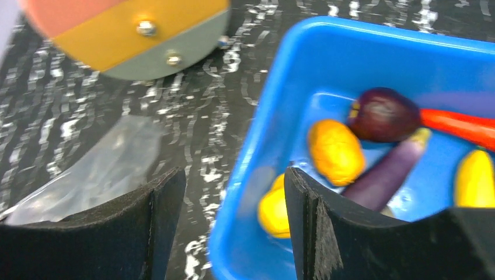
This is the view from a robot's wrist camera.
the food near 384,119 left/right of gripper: right
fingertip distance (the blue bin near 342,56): 24 centimeters
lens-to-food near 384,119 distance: 30 centimeters
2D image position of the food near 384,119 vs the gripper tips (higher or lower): higher
